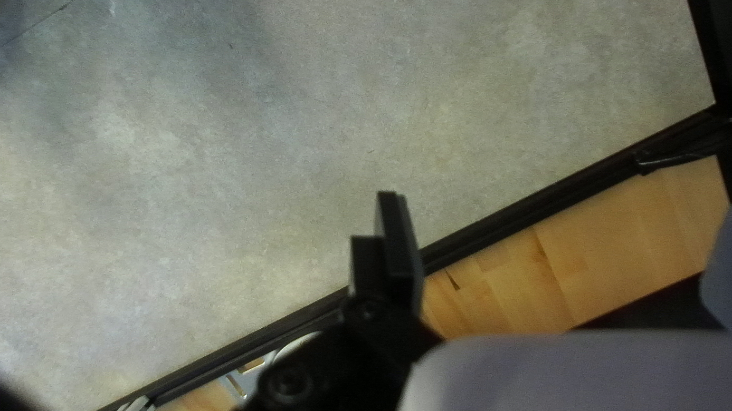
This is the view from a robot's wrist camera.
* **the point at (680, 346)/the point at (250, 108) closer to camera:** the point at (680, 346)
* **camera depth of the point at (471, 93):** 42 centimetres
* **distance from camera to the point at (214, 78):** 39 centimetres
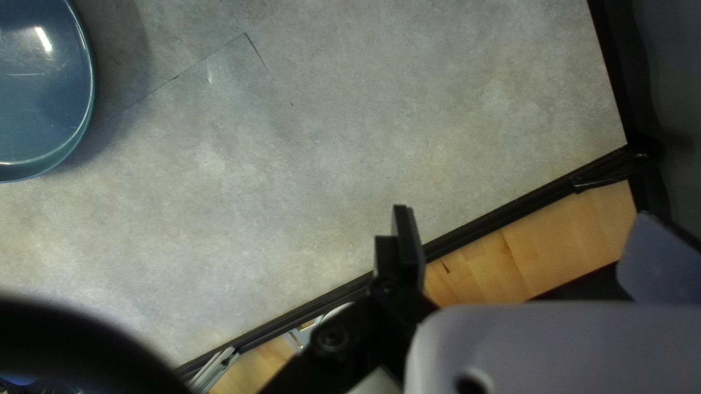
* **the point at (609, 337)/the point at (213, 369) closer to camera:** the point at (609, 337)
* **camera depth of the point at (407, 232):** 12 centimetres
* **distance from camera to the point at (534, 356):** 7 centimetres
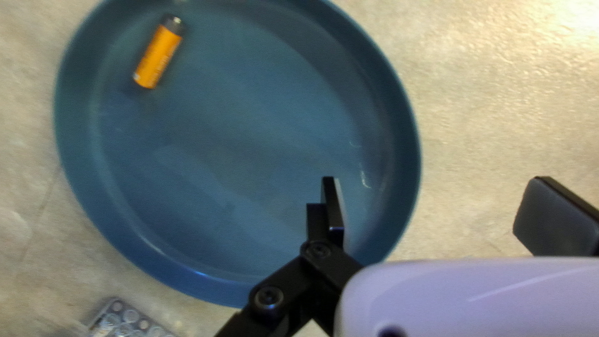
* **the point at (176, 26)/the point at (386, 213) closer to camera:** the point at (176, 26)
* **camera depth of the point at (415, 131):** 21 centimetres
* **distance from camera to the point at (21, 85):** 24 centimetres
